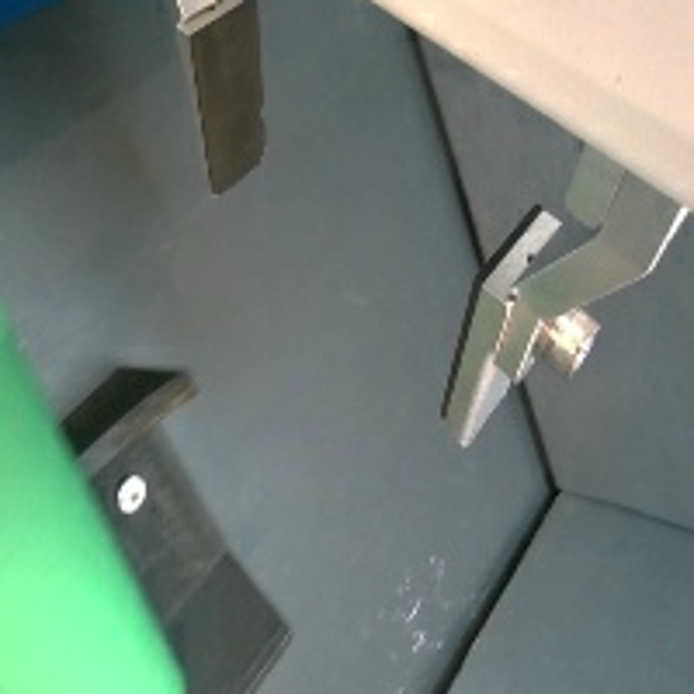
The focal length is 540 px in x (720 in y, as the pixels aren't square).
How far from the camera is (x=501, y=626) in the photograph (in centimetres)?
33.9

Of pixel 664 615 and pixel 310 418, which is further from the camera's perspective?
pixel 664 615

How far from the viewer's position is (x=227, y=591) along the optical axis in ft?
0.750

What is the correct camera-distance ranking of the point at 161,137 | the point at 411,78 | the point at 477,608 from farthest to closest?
1. the point at 477,608
2. the point at 411,78
3. the point at 161,137

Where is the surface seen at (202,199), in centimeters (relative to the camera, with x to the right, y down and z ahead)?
(-6.5, -4.9, 24.0)

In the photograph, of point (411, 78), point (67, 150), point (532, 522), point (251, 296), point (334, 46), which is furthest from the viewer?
point (532, 522)

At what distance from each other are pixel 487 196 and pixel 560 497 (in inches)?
6.69

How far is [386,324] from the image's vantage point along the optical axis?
30.5 centimetres

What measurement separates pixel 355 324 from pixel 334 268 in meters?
0.025

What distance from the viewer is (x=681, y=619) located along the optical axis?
357 mm

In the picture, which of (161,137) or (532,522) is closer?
(161,137)

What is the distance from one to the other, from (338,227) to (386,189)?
39 mm

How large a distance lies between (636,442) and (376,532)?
0.191 metres

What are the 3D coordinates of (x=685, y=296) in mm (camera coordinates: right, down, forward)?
(202, -22, 335)

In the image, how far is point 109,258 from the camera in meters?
0.216

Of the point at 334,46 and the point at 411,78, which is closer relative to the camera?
the point at 334,46

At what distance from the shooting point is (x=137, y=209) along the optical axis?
22.3 cm

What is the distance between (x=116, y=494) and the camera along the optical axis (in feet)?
0.682

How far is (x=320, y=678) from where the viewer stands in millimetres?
276

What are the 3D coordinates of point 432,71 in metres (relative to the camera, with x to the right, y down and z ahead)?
(0.048, -0.118, 0.315)

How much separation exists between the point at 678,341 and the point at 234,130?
1.022ft

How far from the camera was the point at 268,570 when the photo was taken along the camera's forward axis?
25.8 centimetres

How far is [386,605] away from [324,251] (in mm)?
152
